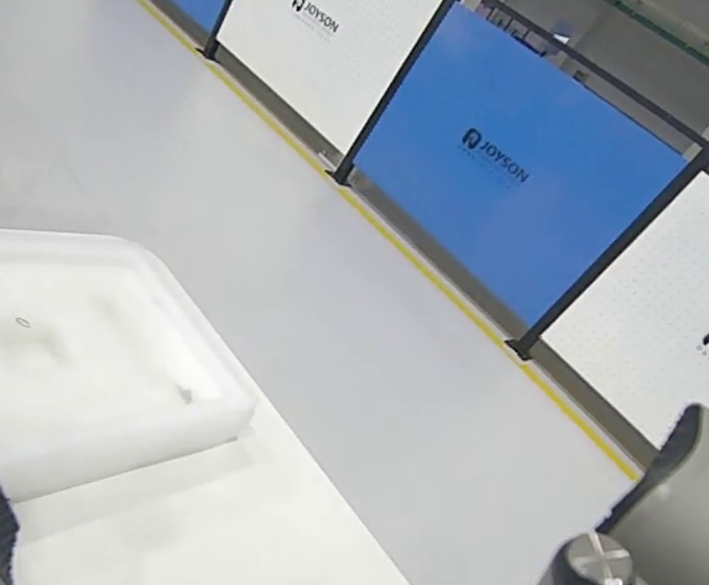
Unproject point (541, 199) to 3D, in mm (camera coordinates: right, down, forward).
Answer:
(850, -422, 2950)

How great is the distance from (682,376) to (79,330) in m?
2.725

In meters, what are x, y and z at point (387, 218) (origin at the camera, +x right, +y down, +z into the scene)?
(0.155, -0.403, 3.473)

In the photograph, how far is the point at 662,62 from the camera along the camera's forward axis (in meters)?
5.095

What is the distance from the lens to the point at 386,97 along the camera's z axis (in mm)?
3360

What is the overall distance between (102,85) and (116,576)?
2744 mm

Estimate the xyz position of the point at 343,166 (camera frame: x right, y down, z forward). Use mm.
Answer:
(-96, -694, 3496)

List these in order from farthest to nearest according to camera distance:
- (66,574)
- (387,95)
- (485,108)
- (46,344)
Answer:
(387,95)
(485,108)
(46,344)
(66,574)

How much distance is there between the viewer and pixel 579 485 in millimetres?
2232

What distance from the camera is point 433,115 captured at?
10.633 ft

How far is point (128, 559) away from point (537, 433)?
2271 mm

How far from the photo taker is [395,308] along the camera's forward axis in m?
2.580

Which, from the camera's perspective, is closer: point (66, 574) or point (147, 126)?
point (66, 574)

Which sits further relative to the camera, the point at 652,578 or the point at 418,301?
the point at 418,301

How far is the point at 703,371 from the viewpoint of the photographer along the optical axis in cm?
256.1

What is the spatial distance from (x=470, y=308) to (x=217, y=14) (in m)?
2.365

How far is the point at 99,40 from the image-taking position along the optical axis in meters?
3.085

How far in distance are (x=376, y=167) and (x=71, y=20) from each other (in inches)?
67.49

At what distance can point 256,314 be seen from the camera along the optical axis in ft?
6.261

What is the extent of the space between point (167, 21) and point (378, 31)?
1.530 m

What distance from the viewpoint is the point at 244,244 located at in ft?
7.345

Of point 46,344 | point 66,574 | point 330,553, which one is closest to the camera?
point 66,574

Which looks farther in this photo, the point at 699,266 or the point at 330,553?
the point at 699,266
